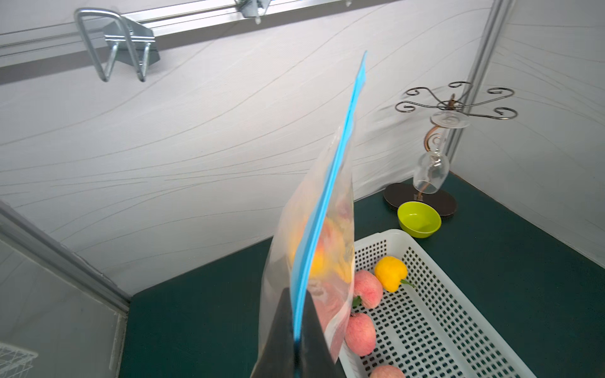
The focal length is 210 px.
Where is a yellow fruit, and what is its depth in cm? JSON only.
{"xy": [389, 271], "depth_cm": 49.8}
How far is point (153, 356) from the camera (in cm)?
49.1
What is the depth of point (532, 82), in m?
0.572
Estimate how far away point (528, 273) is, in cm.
51.8
